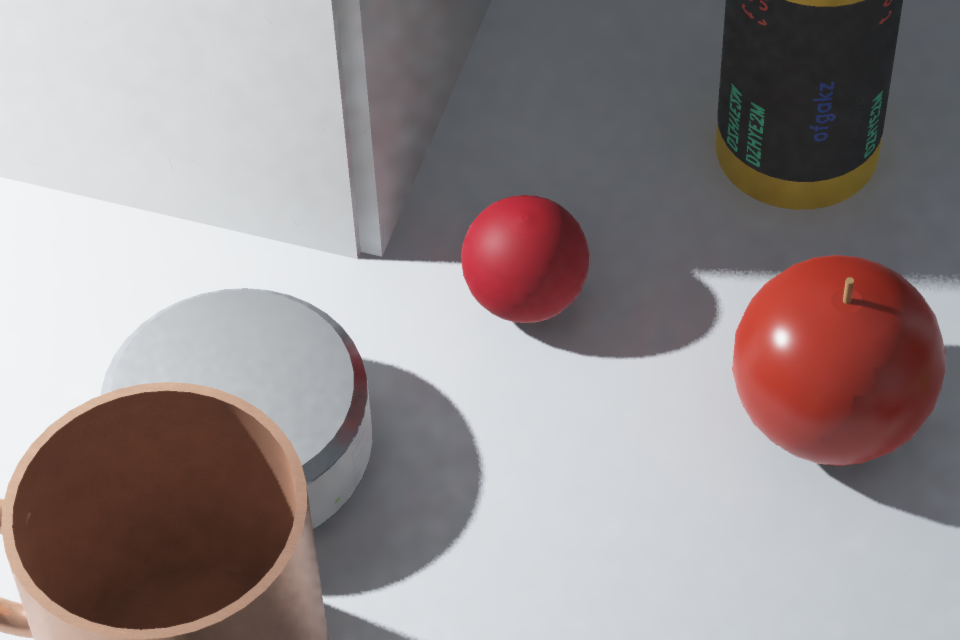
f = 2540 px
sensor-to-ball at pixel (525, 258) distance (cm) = 83
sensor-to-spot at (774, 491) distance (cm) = 81
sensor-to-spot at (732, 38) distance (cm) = 84
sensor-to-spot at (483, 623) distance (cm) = 79
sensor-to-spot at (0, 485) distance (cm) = 82
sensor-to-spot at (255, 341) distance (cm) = 81
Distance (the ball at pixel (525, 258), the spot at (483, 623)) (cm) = 12
